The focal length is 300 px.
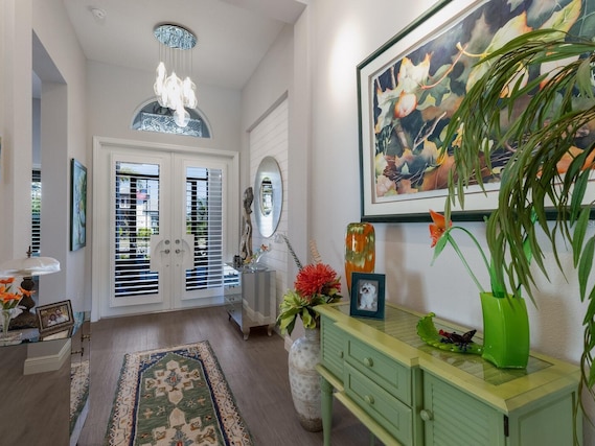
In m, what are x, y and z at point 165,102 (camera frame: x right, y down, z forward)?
(-1.28, -1.17, 2.85)

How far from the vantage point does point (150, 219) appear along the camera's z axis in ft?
13.7

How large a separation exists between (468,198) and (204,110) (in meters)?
4.22

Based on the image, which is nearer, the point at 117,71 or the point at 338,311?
the point at 338,311

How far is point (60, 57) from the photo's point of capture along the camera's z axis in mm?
2846

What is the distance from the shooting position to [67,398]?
5.06 ft

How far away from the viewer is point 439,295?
144 centimetres

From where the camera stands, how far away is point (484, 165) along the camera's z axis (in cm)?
121

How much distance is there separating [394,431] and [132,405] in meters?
1.87

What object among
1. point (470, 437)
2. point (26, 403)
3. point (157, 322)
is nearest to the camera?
point (470, 437)

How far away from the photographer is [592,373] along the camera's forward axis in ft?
1.60

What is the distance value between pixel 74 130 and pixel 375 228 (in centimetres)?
350

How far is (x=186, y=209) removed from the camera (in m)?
4.41

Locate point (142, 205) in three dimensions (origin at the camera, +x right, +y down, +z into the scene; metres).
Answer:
(-2.20, -0.25, 4.15)

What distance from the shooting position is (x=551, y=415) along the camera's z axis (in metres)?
0.85

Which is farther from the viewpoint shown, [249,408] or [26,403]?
[249,408]

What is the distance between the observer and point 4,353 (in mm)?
1373

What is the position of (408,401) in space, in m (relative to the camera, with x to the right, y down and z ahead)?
(0.38, 0.62, 1.03)

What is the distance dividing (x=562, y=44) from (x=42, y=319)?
86.8 inches

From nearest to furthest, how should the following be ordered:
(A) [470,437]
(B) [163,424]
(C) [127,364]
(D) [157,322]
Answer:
(A) [470,437], (B) [163,424], (C) [127,364], (D) [157,322]

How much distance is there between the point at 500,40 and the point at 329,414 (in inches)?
74.3

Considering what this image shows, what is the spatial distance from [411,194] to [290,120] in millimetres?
1719

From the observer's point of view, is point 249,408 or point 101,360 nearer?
point 249,408
